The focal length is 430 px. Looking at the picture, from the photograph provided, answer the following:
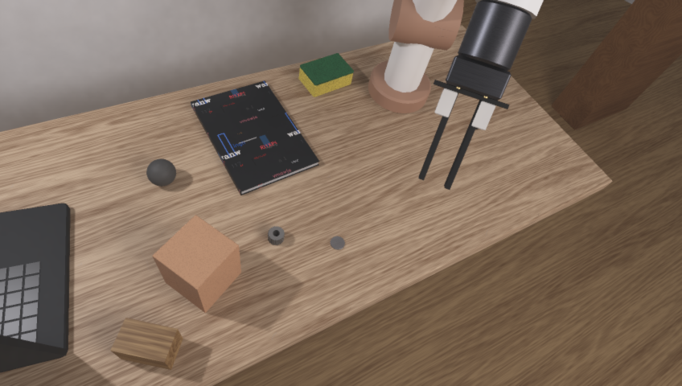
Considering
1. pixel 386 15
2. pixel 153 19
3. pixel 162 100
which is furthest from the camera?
pixel 386 15

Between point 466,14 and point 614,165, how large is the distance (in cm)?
111.4

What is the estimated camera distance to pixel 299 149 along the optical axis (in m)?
0.74

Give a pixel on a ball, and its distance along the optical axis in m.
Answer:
[161,172], 0.643 m

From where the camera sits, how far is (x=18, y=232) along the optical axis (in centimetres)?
58.6

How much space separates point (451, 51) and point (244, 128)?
53.0 cm

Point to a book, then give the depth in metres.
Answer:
(253,136), 0.743 metres

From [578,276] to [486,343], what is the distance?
18.92 inches

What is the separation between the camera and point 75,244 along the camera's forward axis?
1.976 ft

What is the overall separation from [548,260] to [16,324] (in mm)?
1569

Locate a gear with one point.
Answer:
(276, 232)

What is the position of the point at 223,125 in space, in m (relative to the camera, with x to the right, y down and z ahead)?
(-0.205, -0.117, 0.745)

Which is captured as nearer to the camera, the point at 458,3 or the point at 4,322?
the point at 4,322

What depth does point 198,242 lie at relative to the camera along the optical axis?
0.54 meters

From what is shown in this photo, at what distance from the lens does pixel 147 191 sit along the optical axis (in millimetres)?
665

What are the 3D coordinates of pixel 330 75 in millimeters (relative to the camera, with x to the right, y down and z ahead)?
(-19, -225, 820)

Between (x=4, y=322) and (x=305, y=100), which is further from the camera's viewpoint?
(x=305, y=100)

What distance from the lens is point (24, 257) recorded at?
569 mm

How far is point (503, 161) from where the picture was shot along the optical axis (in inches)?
32.26

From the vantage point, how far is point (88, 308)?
0.56m

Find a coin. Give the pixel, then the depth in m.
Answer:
[337,243], 0.666 m
